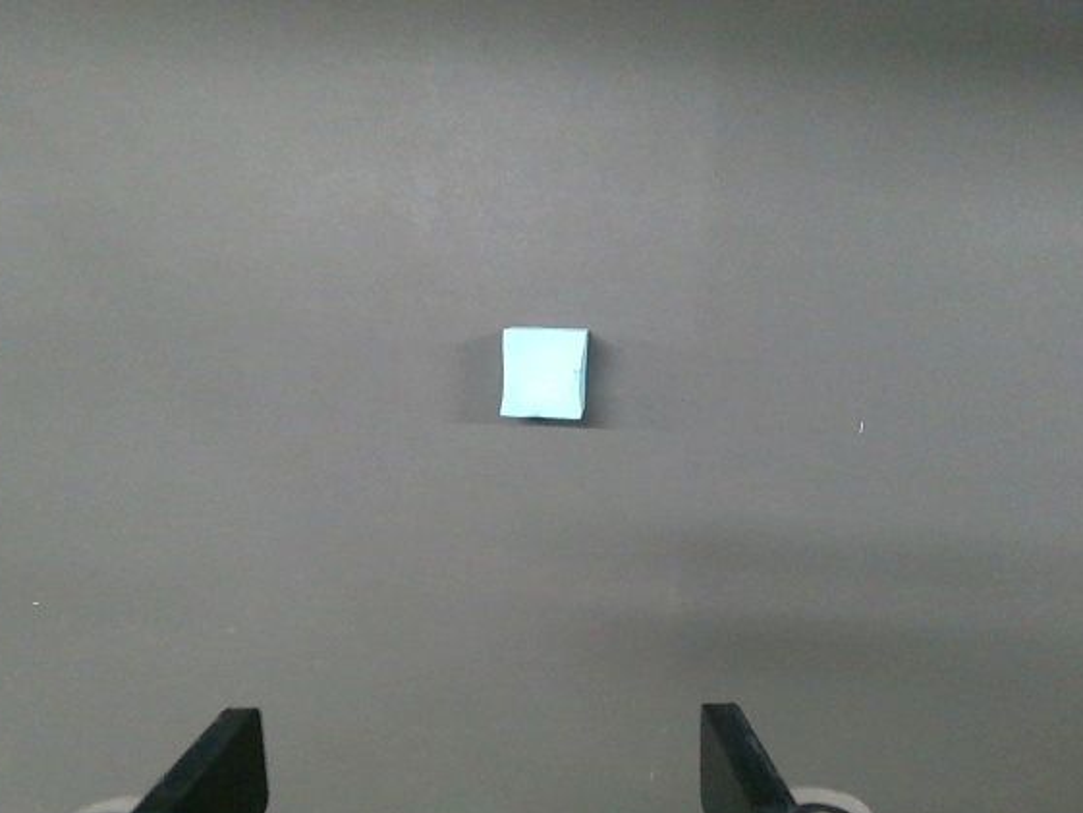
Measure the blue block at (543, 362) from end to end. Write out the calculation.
True size ≈ 6.6 cm
Endpoints: (541, 418), (545, 330)
Apparent size = √((545 − 541)² + (418 − 330)²) = 88 px
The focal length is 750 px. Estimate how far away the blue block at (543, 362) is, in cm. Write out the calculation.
Distance = focal length × true size ÷ apparent size = 750 × 6.6 ÷ 88 = 56.2 cm
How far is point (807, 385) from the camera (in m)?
0.566
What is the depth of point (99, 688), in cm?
67.8
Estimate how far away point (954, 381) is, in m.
0.554
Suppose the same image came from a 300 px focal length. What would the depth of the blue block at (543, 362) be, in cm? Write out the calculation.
Distance = focal length × true size ÷ apparent size = 300 × 6.6 ÷ 88 = 22.5 cm
